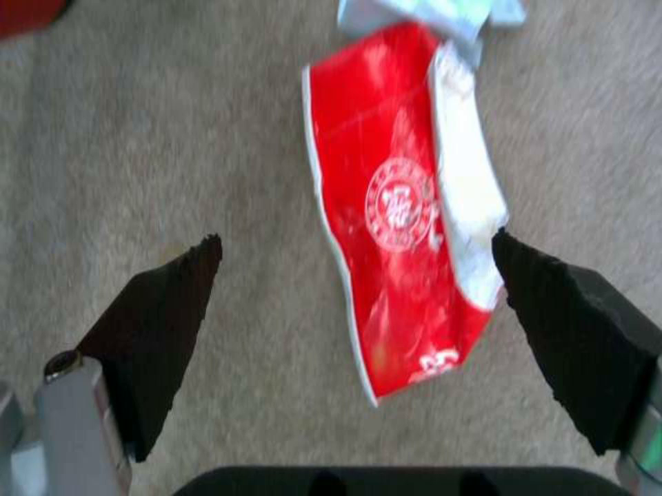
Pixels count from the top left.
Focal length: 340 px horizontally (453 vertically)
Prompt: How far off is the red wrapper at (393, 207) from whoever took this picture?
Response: 187mm

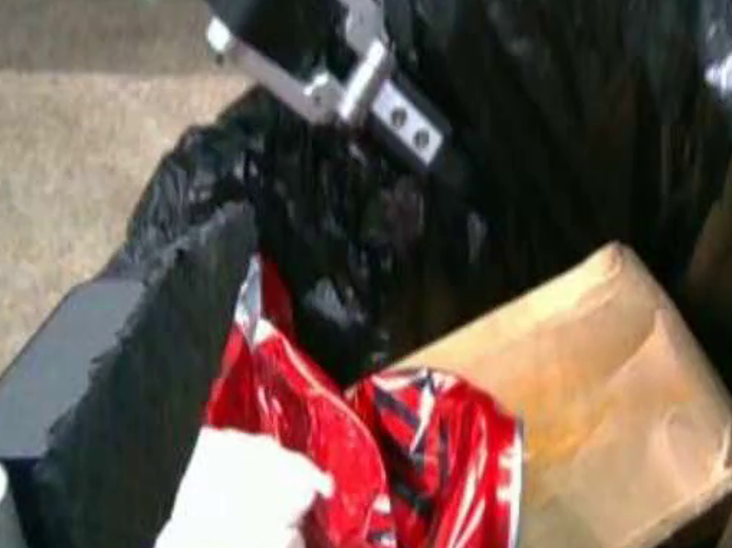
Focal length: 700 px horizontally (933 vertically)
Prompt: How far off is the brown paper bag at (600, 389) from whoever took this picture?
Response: 219mm

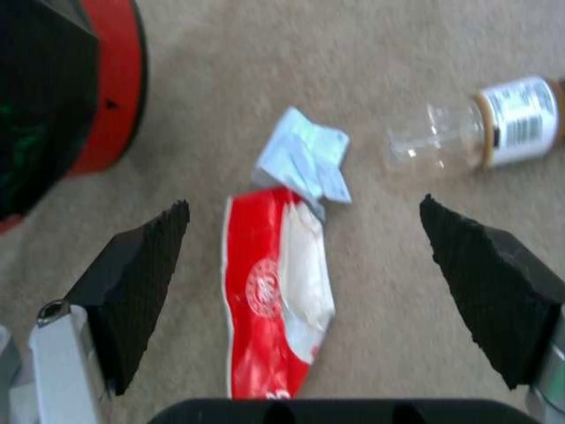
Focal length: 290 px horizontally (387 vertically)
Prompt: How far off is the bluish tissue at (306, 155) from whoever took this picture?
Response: 282mm

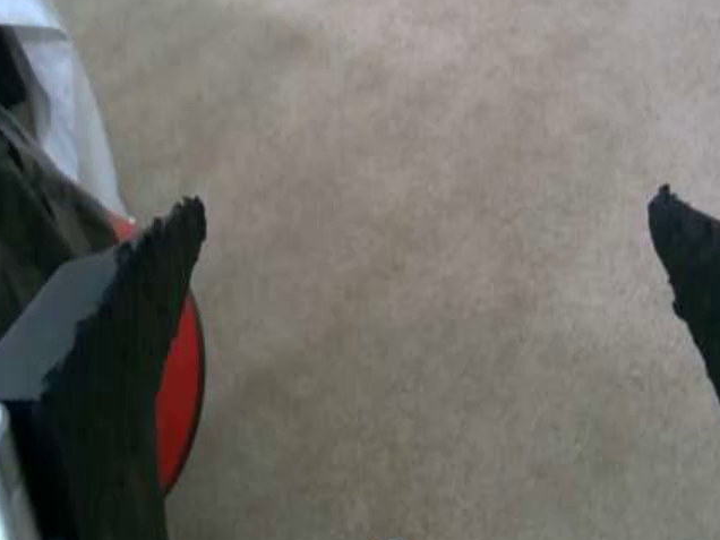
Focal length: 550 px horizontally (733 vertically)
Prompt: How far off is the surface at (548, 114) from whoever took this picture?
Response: 757mm

